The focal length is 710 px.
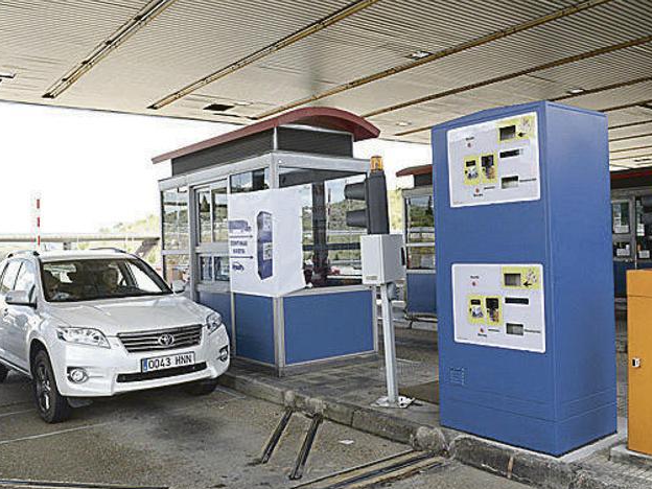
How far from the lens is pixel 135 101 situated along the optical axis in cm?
1545

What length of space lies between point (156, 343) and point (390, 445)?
2.42 m

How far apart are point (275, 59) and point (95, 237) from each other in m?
10.6

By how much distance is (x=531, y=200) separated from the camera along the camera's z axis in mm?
4954

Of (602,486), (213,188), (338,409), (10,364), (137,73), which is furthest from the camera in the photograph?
(137,73)

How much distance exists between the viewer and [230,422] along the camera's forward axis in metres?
6.69

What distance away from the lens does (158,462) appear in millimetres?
5551

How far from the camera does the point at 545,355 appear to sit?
4.88m

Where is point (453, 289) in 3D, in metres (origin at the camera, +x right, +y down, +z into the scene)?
(0.99, 0.35, 5.55)

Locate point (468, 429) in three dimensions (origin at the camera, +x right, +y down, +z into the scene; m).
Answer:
(1.08, 1.41, 5.45)

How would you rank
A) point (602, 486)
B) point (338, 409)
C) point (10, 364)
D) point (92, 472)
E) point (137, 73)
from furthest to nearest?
point (137, 73) > point (10, 364) > point (338, 409) > point (92, 472) > point (602, 486)

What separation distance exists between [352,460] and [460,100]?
484 inches

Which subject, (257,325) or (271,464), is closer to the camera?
(271,464)

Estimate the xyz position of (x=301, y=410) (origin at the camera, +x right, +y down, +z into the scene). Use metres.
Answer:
(-0.24, 1.63, 6.98)

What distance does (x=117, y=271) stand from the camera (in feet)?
26.1

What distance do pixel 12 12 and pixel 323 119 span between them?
460 centimetres

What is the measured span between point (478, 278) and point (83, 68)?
9728 millimetres

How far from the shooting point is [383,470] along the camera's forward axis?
519 cm

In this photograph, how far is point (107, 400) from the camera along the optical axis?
25.1 feet

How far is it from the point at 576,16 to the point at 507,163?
6513mm

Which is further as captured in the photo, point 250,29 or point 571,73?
point 571,73

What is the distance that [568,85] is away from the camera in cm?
1511

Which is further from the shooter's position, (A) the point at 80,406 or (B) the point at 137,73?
(B) the point at 137,73
